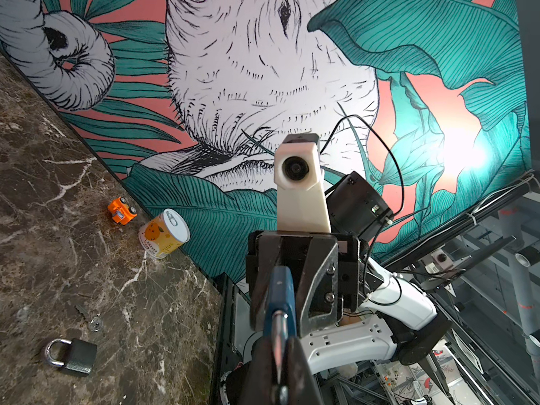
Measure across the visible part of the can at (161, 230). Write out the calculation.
True span ~ 7.0 cm
Endpoints: (152, 219), (175, 249)
Span in pixels = sqrt((175 - 152)**2 + (249 - 219)**2) = 38 px
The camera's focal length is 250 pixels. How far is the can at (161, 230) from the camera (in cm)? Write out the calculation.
Depth = focal length * true span / span in pixels = 250 * 7.0 / 38 = 46.1 cm
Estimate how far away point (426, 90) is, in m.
0.601
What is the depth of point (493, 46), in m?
0.578
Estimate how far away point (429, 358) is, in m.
0.509
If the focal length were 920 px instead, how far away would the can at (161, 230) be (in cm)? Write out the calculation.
Depth = focal length * true span / span in pixels = 920 * 7.0 / 38 = 169.5 cm
